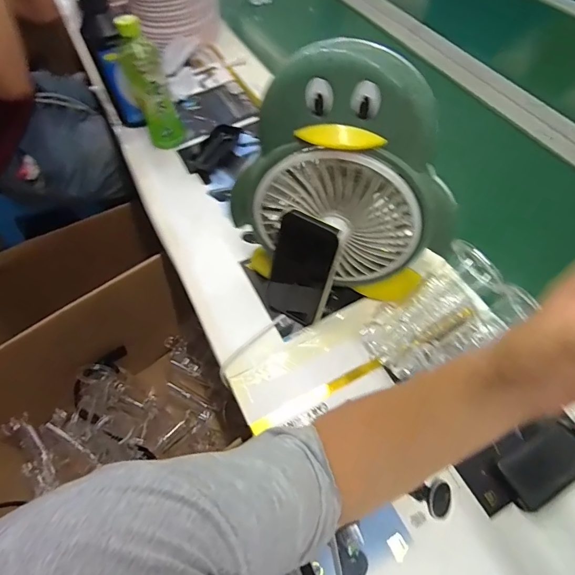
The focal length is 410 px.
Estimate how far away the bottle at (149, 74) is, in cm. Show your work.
Opposite edges: (116, 16), (178, 147)
Real size ≈ 23.8 cm
Size in pixels = √((178 - 116)² + (147 - 16)²) = 145 px
Depth = focal length × real size / size in pixels = 410 × 23.8 / 145 = 67.3 cm
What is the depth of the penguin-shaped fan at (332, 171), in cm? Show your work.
Opposite edges: (344, 36), (344, 286)
Real size ≈ 27.9 cm
Size in pixels = 286 - 36 = 250 px
Depth = focal length × real size / size in pixels = 410 × 27.9 / 250 = 45.8 cm
